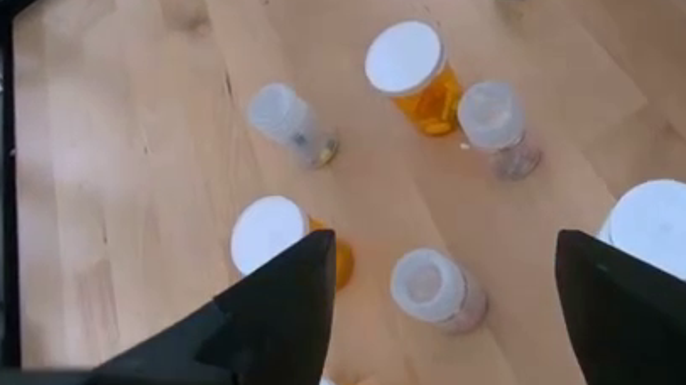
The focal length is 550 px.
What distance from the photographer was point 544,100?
1.040 ft

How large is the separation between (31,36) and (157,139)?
0.274 m

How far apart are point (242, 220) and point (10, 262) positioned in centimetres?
29.5

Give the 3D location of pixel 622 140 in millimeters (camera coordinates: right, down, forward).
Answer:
(156, -28, 287)

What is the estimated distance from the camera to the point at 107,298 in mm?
426

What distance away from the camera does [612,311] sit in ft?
0.262

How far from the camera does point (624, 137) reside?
0.943 feet

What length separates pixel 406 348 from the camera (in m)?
0.306

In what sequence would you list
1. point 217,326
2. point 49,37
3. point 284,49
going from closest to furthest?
point 217,326 → point 284,49 → point 49,37

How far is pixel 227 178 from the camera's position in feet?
1.359

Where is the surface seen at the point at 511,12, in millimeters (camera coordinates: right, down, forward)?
(113, -120, 348)

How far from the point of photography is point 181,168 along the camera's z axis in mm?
440

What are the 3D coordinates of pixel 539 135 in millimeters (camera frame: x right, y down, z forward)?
(117, -33, 311)

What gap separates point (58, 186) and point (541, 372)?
428mm

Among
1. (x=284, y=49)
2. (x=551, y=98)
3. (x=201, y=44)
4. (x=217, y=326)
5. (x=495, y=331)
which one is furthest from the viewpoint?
(x=201, y=44)

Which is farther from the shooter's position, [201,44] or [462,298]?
[201,44]

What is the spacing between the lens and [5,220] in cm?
51.2

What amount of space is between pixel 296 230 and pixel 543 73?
0.584 feet

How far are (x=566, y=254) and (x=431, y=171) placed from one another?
0.243 m

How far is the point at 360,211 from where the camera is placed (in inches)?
13.79

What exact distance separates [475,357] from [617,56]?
19.2 cm

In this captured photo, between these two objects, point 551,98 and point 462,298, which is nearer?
point 462,298

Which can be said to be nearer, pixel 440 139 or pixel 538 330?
pixel 538 330
